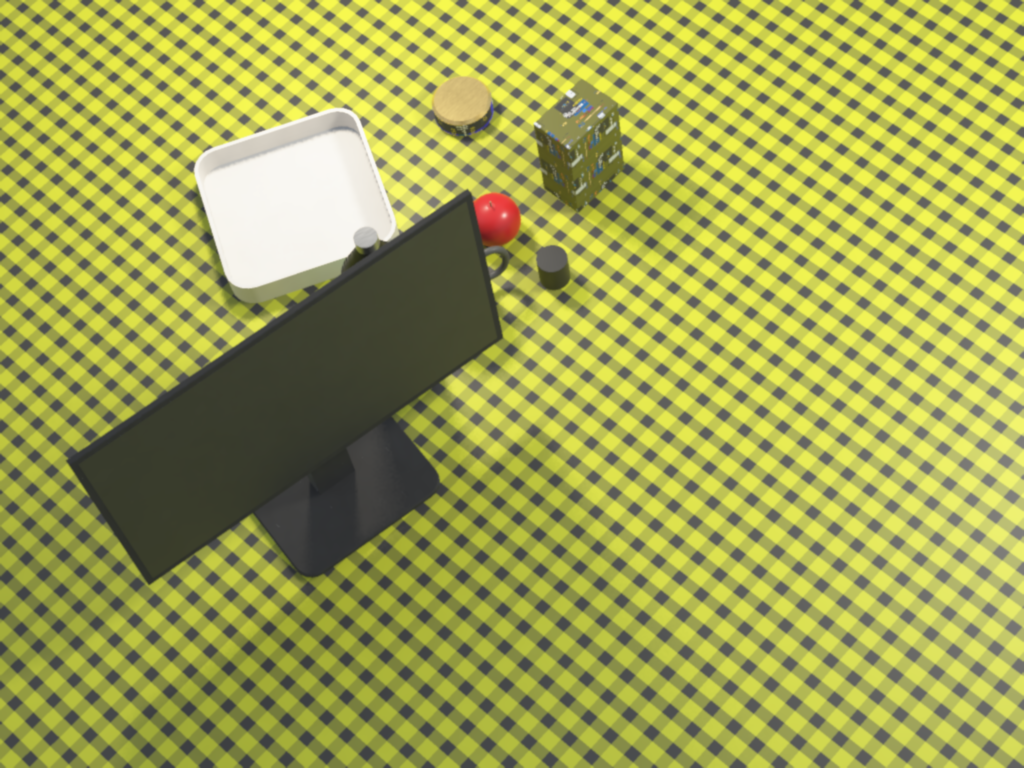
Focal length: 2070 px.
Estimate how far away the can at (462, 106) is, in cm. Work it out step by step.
Physical size ≈ 8.5 cm
Edge pixels: (432, 106), (492, 106)
Apparent size = 492 - 432 = 60 px
Depth = focal length * physical size / apparent size = 2070 * 8.5 / 60 = 293.2 cm
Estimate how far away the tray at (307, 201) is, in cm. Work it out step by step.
Physical size ≈ 24.4 cm
Edge pixels: (213, 233), (379, 177)
Apparent size = sqrt((379 - 213)^2 + (233 - 177)^2) = 175 px
Depth = focal length * physical size / apparent size = 2070 * 24.4 / 175 = 288.6 cm
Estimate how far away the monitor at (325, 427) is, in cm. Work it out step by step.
Physical size ≈ 54.2 cm
Edge pixels: (131, 559), (497, 312)
Apparent size = sqrt((497 - 131)^2 + (559 - 312)^2) = 442 px
Depth = focal length * physical size / apparent size = 2070 * 54.2 / 442 = 253.8 cm
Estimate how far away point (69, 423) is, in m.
2.768
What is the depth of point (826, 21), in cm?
295.2
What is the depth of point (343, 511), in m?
2.651
